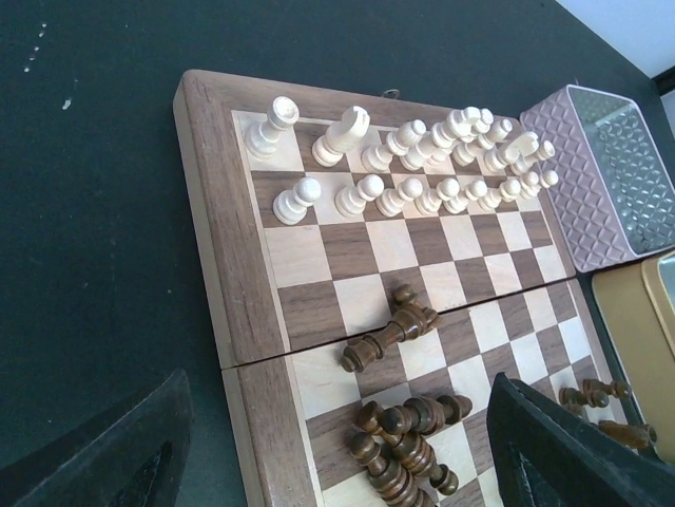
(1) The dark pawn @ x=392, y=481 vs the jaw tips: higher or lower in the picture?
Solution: The dark pawn @ x=392, y=481 is lower in the picture.
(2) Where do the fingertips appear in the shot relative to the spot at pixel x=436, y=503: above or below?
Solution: The fingertips appear above the spot at pixel x=436, y=503 in the shot.
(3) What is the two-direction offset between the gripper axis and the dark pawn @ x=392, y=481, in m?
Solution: You'd move 0.022 m right and 0.092 m down.
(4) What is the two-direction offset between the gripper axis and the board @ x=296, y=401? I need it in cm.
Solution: You'd move 2.0 cm left and 6.2 cm down.
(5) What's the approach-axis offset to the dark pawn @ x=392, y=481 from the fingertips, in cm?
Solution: About 4.6 cm.
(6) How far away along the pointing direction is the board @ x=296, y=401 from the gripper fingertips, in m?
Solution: Close to 0.061 m.
